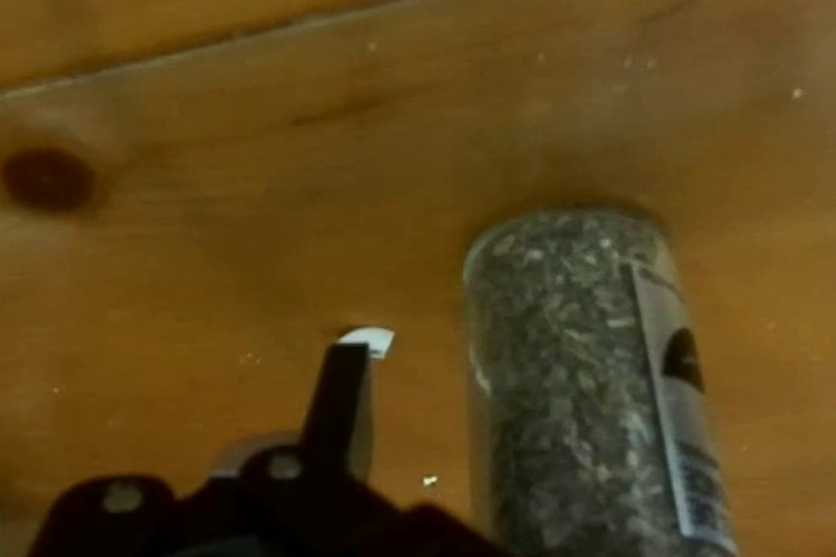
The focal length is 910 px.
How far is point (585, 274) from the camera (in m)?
0.164
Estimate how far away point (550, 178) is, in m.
0.168
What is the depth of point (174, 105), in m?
0.151
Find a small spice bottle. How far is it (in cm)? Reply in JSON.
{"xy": [600, 492], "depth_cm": 13.9}
